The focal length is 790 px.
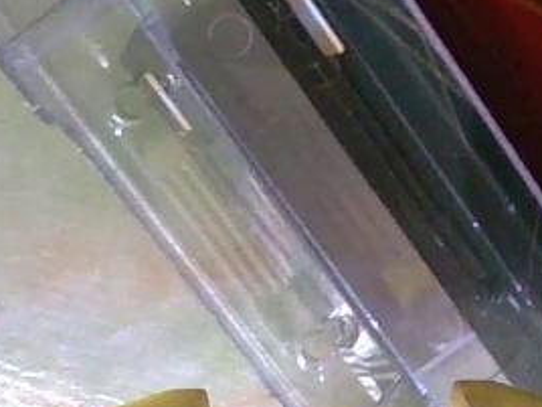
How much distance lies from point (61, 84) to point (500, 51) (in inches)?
3.65

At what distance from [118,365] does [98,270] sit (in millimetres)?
20

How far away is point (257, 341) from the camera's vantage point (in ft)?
0.532

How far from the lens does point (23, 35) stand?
147mm

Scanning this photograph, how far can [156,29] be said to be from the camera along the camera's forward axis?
0.143 meters

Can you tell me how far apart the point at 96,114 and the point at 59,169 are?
13 millimetres

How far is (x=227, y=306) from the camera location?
0.160m

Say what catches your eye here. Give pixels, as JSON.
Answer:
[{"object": "clear plastic tray", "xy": [211, 154]}]

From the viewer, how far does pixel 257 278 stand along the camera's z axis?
0.158m

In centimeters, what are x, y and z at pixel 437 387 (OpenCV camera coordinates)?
(3.4, 3.7, 16.3)

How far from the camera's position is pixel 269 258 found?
15.7 cm

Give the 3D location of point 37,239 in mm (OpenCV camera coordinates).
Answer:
(-45, 7, 158)

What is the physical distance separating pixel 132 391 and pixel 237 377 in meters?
0.021

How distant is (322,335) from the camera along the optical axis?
0.528 ft

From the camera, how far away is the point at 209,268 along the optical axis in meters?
0.158
